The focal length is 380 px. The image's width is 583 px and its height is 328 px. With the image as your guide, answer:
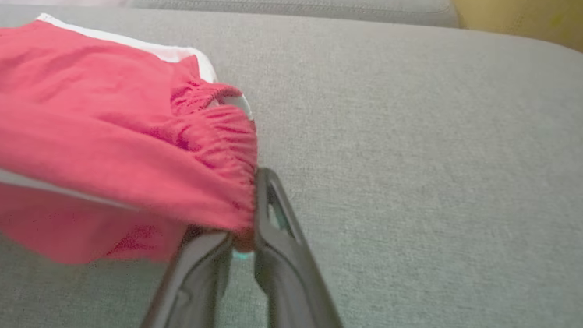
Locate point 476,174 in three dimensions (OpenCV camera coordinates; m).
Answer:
(0.119, 0.006, 0.266)

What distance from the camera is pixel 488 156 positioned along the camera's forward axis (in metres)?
0.28

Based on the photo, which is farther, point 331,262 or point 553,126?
point 553,126

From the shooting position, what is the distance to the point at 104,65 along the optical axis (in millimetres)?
238

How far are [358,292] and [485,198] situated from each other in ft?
0.36

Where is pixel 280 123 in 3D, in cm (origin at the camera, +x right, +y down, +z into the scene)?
(-0.8, -2.9, 27.6)

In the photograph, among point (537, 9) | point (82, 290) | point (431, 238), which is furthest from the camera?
point (537, 9)

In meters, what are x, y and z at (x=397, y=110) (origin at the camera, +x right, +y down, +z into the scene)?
(0.080, -0.041, 0.305)

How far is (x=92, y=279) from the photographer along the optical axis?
7.21 inches

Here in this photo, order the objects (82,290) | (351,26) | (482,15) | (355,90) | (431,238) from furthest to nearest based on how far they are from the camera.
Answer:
(482,15)
(351,26)
(355,90)
(431,238)
(82,290)

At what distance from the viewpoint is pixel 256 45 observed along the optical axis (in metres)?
0.36

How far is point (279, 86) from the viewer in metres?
0.31

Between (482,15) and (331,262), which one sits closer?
(331,262)

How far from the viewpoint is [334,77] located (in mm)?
330

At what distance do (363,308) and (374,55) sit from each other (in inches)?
10.01

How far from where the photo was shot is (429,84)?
342 mm

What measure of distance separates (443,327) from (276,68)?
22.8 cm

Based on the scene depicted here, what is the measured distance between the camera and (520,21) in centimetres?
58.5

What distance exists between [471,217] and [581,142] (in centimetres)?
13.8

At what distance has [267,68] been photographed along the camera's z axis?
12.97 inches

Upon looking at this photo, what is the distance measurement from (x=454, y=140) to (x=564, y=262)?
0.325ft

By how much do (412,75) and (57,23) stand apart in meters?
0.34

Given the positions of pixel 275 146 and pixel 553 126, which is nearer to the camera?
pixel 275 146
